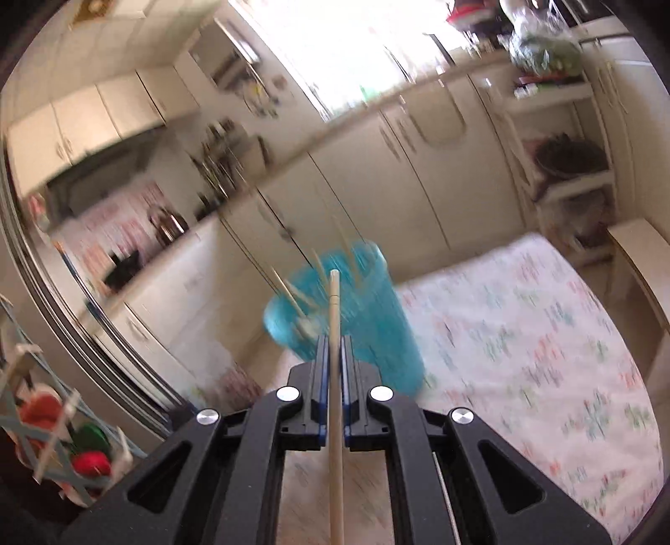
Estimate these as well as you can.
Which one is more in the foreground, point (225, 378) or point (467, 333)? It's point (467, 333).
point (329, 136) further than 220 centimetres from cam
(Y/N) N
I need to know which is nearer the camera, point (199, 307) or point (484, 316). Point (484, 316) is nearer.
In terms of distance from the camera, does point (325, 96) exceed point (163, 398)? (Y/N) Y
